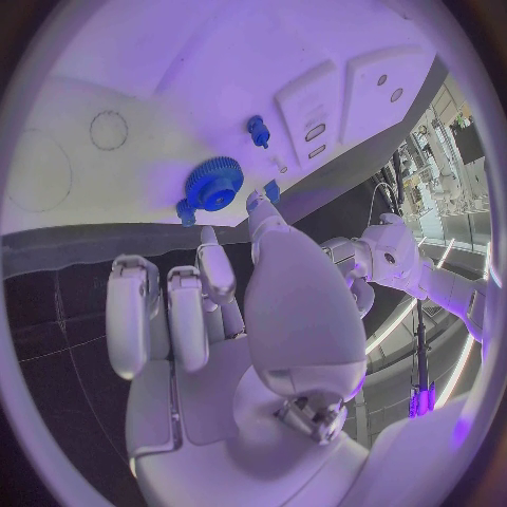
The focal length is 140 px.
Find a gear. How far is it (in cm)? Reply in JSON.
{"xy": [214, 183], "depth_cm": 12.1}
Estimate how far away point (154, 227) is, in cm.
16.6
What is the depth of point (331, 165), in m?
0.220
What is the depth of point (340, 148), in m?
0.170
